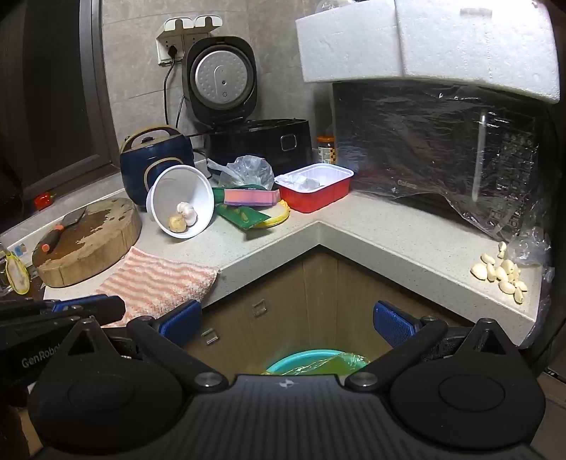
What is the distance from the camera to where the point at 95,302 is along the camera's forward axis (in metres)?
0.141

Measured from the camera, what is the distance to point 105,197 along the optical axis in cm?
72.1

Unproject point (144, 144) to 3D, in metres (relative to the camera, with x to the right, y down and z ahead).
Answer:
(-0.396, -0.263, 0.628)

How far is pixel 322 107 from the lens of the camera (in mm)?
751

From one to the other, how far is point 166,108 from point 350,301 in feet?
2.673

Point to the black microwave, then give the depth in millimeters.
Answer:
(442,149), 389 millimeters

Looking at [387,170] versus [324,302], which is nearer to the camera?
[387,170]

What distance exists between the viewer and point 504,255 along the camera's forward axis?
1.091ft

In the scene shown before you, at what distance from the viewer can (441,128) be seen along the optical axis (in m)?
0.371

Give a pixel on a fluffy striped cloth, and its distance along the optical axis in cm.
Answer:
(159, 283), 37.7 cm

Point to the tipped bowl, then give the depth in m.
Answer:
(181,203), 0.538 m

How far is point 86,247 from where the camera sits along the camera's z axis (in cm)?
42.2

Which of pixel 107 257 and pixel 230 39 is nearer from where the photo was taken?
pixel 107 257

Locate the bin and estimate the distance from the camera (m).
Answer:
(318, 360), 0.630 m

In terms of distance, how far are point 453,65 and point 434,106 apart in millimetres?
91

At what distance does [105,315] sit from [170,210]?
0.408m

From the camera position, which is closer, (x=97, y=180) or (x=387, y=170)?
(x=387, y=170)

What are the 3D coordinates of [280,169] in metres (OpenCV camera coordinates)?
(-0.014, -0.176, 0.660)

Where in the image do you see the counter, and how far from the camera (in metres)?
(353, 230), 0.473 metres

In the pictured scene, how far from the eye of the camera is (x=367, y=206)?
0.553m

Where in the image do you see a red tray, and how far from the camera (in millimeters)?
[315,189], 532 millimeters

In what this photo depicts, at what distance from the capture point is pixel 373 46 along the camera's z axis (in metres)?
0.373

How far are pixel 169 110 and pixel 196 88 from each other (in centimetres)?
12.8
